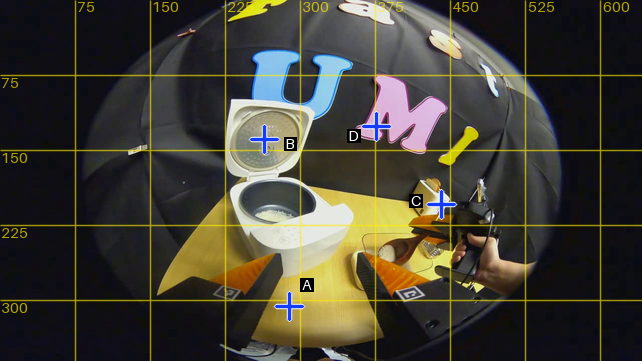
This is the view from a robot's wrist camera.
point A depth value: 26 cm
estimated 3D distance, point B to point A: 48 cm
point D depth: 54 cm
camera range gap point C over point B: 25 cm
